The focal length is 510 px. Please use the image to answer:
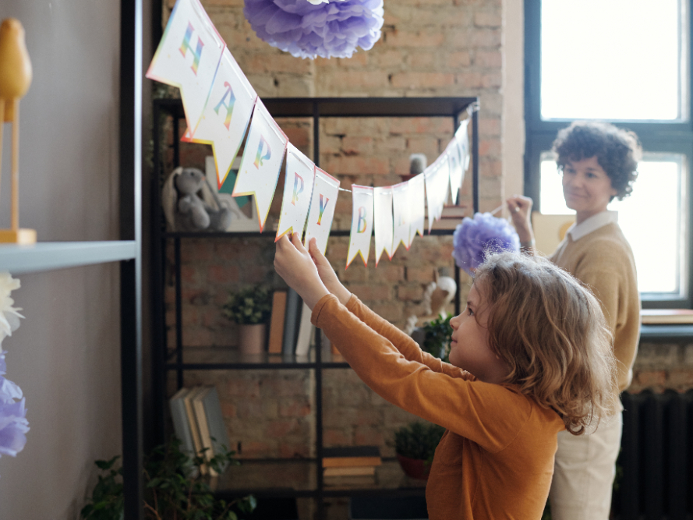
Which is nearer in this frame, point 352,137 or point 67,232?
point 67,232

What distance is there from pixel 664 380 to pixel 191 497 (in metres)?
2.00

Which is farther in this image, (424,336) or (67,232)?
(424,336)

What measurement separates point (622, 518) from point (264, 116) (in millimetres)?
2178

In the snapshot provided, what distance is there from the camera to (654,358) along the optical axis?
7.33 ft

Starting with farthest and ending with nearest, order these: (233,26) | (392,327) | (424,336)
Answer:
(233,26), (424,336), (392,327)

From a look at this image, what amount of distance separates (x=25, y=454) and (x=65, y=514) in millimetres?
310

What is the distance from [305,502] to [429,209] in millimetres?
1390

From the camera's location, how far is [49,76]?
1165mm

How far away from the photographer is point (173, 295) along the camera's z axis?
2124 millimetres

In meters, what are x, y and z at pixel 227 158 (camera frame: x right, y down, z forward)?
(-0.17, -0.15, 0.73)

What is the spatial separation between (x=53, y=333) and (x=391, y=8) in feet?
5.83

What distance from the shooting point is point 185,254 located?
213 centimetres

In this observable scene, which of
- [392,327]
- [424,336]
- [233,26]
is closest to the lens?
[392,327]

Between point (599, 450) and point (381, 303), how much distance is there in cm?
98

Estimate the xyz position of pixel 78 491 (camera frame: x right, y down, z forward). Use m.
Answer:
(-0.72, 0.62, 1.37)

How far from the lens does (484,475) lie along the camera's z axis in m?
0.92

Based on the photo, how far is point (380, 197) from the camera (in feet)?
4.15

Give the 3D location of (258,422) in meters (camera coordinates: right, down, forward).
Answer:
(-0.37, 0.68, 2.15)

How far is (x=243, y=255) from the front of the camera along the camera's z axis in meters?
2.14

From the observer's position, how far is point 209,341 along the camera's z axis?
215 centimetres

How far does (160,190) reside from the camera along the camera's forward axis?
1892mm

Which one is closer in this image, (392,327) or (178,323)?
(392,327)
